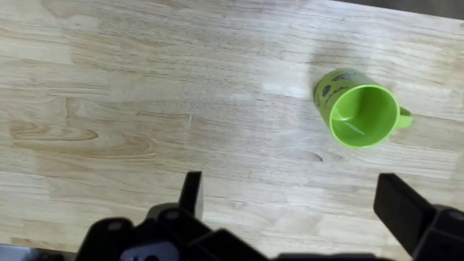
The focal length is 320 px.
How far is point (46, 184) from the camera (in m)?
0.575
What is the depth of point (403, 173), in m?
0.543
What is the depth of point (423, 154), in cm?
52.7
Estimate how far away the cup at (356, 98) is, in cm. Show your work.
Physical span ≈ 11.5 cm
Edge pixels: (339, 68), (381, 141)
Apparent span = √((381 − 339)² + (141 − 68)²) = 84 px
Depth = focal length × physical span ÷ apparent span = 320 × 11.5 ÷ 84 = 43.8 cm
